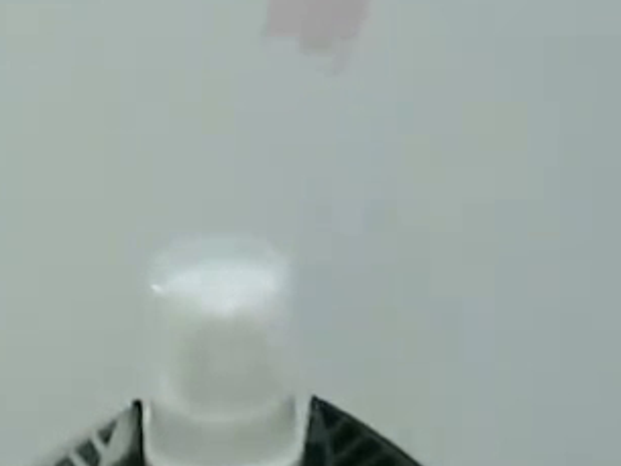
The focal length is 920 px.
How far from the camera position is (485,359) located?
0.58 m

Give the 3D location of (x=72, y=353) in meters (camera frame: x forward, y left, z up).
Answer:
(0.522, 0.138, -0.070)

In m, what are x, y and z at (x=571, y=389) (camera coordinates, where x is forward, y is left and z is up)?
(0.605, -0.170, -0.103)

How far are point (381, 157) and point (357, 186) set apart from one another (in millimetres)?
21

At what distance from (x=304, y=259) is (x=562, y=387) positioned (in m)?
0.20

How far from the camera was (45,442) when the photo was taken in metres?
0.53

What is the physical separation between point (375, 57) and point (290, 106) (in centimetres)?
5.4

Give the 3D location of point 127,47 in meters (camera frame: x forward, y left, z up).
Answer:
(0.474, 0.095, 0.096)

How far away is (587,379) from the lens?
60.7cm

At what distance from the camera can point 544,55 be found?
530 millimetres

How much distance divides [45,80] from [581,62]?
29.8cm

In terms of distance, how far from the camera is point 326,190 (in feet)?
1.75

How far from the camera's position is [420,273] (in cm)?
56.0

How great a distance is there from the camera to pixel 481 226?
557mm

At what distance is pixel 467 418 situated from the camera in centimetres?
59.0

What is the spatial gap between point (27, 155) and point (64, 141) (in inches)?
0.81

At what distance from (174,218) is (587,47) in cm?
25.3

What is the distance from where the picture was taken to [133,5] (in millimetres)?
468
